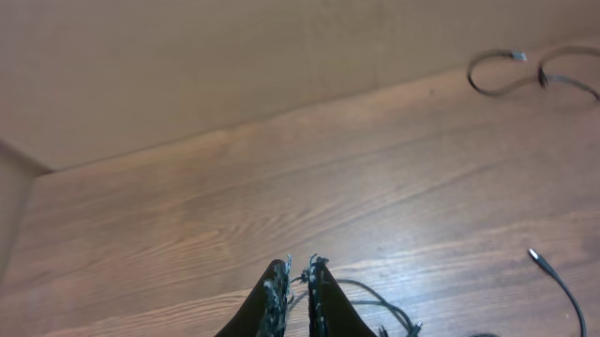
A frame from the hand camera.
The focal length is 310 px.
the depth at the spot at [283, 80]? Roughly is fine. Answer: Approx. 652 millimetres
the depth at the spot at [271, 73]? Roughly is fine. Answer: Approx. 630 millimetres
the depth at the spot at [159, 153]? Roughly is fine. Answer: Approx. 731 millimetres
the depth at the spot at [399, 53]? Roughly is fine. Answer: Approx. 647 millimetres
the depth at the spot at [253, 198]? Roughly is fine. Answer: Approx. 624 millimetres
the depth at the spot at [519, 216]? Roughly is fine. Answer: Approx. 521 millimetres
